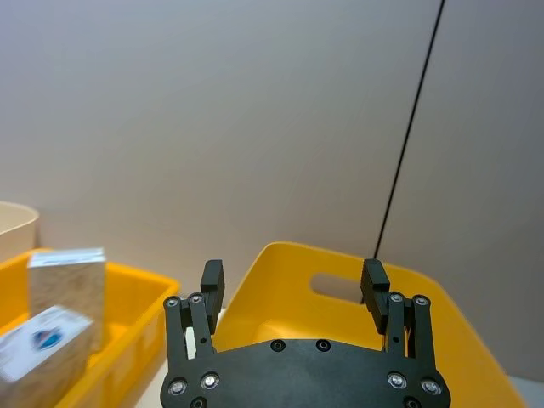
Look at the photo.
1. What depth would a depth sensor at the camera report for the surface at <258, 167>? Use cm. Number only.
41.1
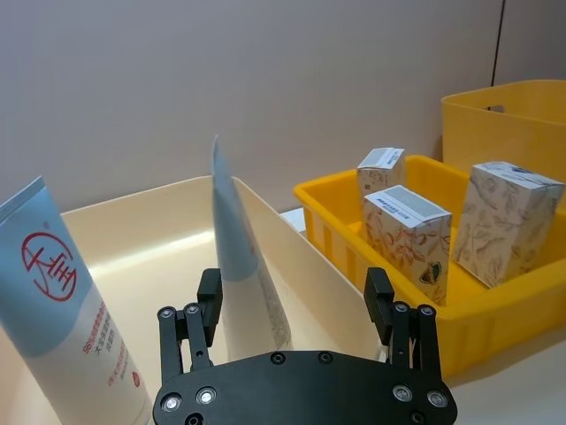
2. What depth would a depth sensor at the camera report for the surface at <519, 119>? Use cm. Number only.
38.2
